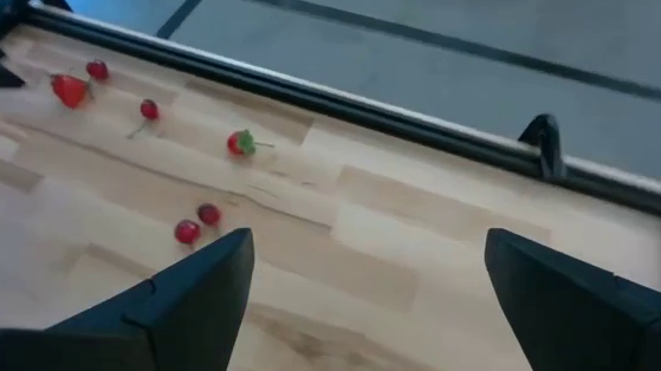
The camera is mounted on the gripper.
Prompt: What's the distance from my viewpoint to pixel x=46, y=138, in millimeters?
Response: 454

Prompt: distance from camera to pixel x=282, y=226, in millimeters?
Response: 393

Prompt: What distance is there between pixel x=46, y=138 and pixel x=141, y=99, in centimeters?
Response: 11.2

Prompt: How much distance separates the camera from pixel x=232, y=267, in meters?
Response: 0.088

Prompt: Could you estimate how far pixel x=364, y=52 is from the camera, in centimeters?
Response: 165.4

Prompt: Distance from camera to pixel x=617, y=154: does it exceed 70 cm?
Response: Yep

